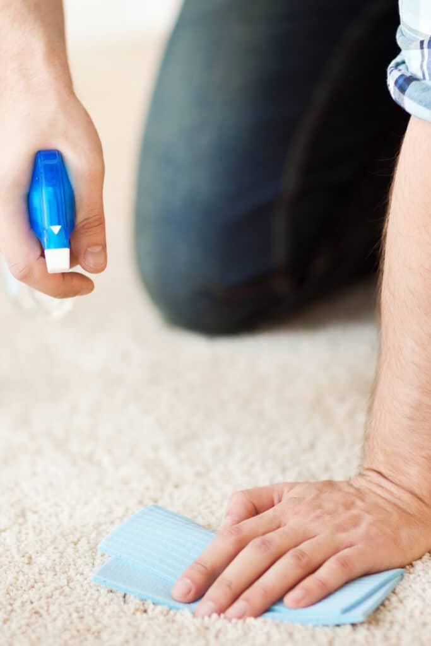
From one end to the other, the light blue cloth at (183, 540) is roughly 20 cm.
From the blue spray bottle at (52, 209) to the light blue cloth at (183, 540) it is 26 cm.
